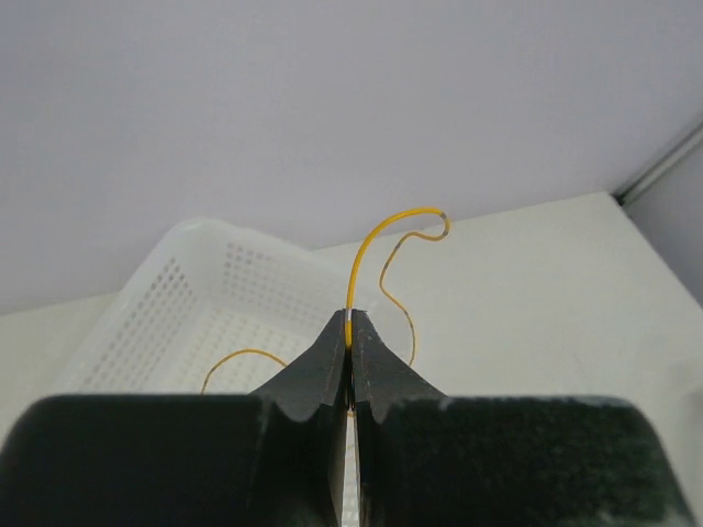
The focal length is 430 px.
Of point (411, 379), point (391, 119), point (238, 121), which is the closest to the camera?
point (411, 379)

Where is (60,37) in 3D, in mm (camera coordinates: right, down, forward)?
(-159, -139, 251)

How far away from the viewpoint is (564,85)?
454 millimetres

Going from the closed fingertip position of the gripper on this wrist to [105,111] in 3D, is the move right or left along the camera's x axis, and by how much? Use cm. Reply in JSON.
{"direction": "left", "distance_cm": 15.8}

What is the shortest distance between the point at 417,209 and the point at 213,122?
0.286 m

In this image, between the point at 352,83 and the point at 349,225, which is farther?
the point at 349,225

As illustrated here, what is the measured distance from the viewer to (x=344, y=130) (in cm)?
39.7

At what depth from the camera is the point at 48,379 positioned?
0.422m

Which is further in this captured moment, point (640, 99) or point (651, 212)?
point (651, 212)

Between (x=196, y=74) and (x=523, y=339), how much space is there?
475 mm

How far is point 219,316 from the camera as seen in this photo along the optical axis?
475 mm

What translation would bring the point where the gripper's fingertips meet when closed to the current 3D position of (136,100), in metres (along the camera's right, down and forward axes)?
(-0.137, -0.140, 0.151)

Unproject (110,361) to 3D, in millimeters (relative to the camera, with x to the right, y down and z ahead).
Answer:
(-188, 71, 362)

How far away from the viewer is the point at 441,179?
527 millimetres

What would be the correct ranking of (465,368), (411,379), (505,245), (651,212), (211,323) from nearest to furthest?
(411,379) < (211,323) < (465,368) < (505,245) < (651,212)

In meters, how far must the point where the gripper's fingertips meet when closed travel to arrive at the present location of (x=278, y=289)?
0.318

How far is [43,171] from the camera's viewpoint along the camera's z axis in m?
0.324

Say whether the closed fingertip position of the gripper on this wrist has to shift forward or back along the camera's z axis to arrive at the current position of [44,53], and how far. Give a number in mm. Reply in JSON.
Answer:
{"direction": "forward", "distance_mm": 106}

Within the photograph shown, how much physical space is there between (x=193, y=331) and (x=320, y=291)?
5.59 inches

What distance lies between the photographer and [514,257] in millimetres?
620

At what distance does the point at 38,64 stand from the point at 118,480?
0.314 m

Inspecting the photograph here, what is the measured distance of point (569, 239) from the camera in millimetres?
666

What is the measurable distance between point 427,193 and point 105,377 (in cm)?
40.5

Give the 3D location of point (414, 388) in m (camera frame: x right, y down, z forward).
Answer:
(0.015, 0.021, 0.081)

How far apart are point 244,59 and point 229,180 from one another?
12.3 cm

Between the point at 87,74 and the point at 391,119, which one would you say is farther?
the point at 391,119

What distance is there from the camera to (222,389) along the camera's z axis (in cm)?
43.8
